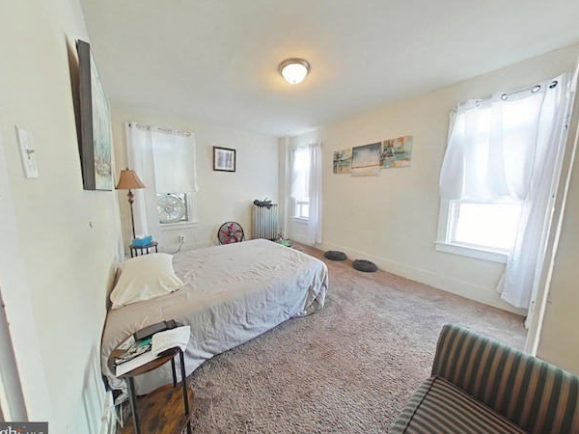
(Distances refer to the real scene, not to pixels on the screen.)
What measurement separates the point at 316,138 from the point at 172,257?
11.0ft

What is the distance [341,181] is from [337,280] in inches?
69.8

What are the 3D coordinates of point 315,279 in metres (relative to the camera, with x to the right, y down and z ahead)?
(0.26, 0.65, 2.20)

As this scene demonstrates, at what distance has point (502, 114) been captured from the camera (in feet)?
7.05

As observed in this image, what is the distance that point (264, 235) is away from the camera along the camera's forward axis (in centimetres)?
461

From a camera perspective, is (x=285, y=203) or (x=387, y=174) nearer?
(x=387, y=174)

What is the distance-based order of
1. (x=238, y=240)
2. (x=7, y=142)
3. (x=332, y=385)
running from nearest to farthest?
1. (x=7, y=142)
2. (x=332, y=385)
3. (x=238, y=240)

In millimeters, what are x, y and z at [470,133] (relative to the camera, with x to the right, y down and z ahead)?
(1961, -914, 2346)

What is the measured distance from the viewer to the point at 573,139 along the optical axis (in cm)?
115

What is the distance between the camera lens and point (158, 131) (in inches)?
127

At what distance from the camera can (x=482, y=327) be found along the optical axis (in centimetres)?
206

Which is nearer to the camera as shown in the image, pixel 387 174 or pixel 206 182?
pixel 387 174

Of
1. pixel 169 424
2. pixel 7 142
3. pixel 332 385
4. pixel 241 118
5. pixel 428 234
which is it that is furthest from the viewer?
pixel 241 118

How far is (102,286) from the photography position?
1315mm

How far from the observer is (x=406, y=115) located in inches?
114

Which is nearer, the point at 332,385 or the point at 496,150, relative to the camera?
the point at 332,385

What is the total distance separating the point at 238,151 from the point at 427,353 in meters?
4.09

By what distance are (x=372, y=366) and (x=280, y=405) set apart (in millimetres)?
738

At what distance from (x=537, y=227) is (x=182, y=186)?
4491mm

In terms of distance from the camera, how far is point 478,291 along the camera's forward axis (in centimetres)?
247

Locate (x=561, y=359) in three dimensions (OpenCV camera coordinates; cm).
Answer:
(142, 75, 116)

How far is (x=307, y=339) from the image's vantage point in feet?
6.02

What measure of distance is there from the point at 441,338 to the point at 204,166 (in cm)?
394
